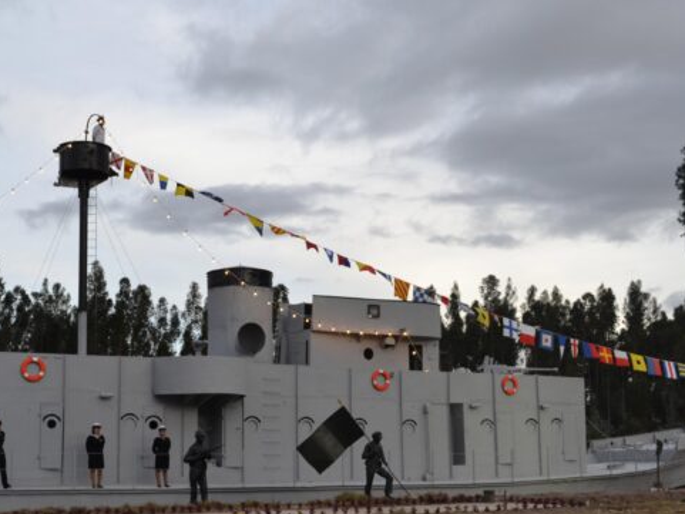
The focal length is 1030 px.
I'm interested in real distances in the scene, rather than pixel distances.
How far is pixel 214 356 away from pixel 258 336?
244 centimetres

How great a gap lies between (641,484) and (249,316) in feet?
44.5

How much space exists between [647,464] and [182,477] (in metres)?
15.8

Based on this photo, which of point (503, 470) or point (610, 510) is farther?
point (503, 470)

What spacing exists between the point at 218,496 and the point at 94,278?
52.3m

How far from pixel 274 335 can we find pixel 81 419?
7235mm

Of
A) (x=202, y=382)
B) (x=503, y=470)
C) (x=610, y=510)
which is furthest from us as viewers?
(x=503, y=470)

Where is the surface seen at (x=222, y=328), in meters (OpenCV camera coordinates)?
(-3.07, 1.83, 26.36)

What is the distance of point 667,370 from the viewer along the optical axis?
3554 cm

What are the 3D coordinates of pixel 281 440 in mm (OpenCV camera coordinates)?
(-1501, 4505, 25130)

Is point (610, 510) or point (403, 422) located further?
point (403, 422)

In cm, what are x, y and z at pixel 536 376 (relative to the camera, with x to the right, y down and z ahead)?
(552, 342, 2947)

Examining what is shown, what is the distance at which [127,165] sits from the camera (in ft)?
89.2

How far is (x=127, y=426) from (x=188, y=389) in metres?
1.70

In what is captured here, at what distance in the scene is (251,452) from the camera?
24.7 meters

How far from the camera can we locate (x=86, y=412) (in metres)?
23.3

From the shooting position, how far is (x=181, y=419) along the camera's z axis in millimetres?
24301

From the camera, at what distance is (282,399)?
25420 millimetres

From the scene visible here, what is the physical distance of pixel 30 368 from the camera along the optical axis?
74.7ft

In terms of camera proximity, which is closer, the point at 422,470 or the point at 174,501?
the point at 174,501

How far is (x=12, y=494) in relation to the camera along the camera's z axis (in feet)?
67.8

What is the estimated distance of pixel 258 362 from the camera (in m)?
25.8

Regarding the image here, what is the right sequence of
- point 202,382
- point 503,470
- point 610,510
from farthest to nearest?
point 503,470
point 202,382
point 610,510
